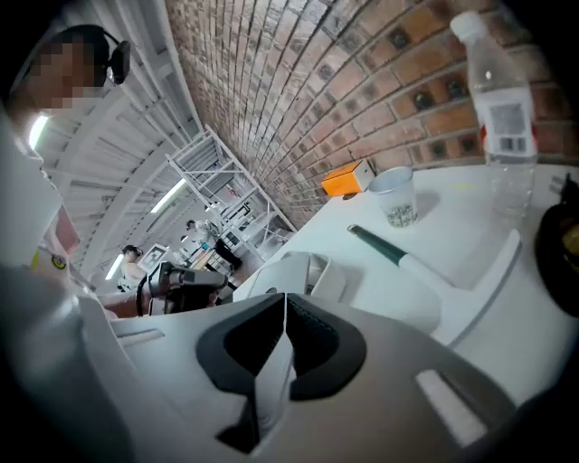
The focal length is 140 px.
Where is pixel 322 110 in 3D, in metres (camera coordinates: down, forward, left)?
(-0.375, 0.354, -0.109)

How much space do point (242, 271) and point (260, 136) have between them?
251.2 cm

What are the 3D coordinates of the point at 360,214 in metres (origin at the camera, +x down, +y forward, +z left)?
(-0.032, 0.312, -0.176)

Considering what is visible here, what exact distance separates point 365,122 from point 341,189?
0.22m

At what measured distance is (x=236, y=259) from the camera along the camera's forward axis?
120.31 inches

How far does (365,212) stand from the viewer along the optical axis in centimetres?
30.3

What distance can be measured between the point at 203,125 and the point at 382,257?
2.46 metres

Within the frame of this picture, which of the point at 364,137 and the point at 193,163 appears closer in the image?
the point at 364,137

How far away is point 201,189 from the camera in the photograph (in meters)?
1.36

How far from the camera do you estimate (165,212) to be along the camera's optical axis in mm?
3371

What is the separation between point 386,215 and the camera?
202mm

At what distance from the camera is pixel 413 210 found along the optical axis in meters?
0.17

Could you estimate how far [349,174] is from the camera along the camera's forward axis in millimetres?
367

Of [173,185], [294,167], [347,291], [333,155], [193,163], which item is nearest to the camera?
[347,291]

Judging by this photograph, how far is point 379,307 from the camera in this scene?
13.7 cm

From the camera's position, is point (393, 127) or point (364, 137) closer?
point (393, 127)

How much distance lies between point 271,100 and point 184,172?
1324 millimetres
